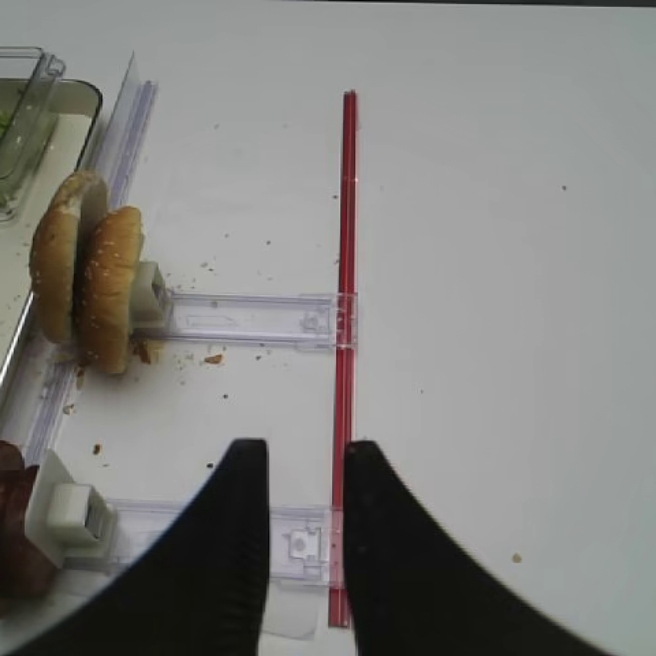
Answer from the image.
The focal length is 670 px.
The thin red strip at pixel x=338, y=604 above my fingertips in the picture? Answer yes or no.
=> no
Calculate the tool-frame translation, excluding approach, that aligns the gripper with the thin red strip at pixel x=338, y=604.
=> right by 1.6cm / down by 17.1cm
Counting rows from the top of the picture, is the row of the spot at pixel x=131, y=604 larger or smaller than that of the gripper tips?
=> larger
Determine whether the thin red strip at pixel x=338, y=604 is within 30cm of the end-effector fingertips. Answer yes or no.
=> yes
